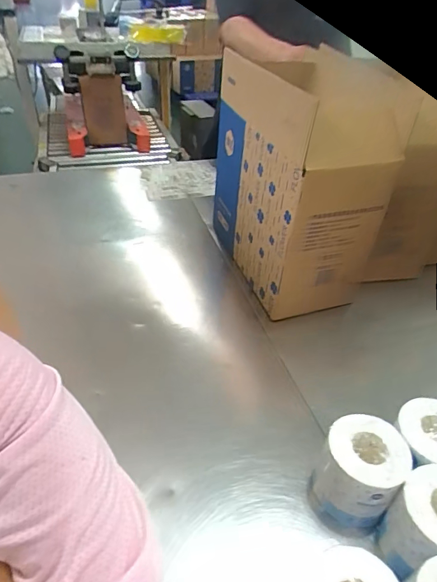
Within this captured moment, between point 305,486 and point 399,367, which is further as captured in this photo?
point 399,367

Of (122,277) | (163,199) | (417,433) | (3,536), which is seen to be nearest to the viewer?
(3,536)

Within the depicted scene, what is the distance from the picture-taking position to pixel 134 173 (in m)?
1.40

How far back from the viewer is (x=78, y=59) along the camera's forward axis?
1.72 metres

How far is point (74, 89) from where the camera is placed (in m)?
1.86

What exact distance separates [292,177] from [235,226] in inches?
11.72

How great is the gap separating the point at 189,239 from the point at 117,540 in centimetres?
90.0

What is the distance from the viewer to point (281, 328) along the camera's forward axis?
2.770 ft

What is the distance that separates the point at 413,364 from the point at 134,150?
5.817 ft

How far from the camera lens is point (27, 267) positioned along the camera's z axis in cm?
92.9

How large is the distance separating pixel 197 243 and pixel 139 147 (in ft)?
4.15

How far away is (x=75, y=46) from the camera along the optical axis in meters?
1.81

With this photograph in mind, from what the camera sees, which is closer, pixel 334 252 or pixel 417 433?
pixel 417 433

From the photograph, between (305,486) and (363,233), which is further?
(363,233)

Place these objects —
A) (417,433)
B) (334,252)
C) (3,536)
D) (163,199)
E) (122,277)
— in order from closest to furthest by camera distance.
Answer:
1. (3,536)
2. (417,433)
3. (334,252)
4. (122,277)
5. (163,199)

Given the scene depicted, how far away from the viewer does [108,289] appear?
94.1 cm

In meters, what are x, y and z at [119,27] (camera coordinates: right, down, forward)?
(-0.498, -1.321, 2.053)

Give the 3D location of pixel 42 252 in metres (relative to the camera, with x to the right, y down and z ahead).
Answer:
(-0.411, -0.091, 0.955)

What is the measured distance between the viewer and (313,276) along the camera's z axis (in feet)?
2.66

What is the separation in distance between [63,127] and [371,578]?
2.37 meters

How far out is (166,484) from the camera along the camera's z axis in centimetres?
59.6

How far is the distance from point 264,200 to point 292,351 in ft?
0.99

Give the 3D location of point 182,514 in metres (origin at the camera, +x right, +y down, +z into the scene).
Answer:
(-0.048, 0.300, 0.549)
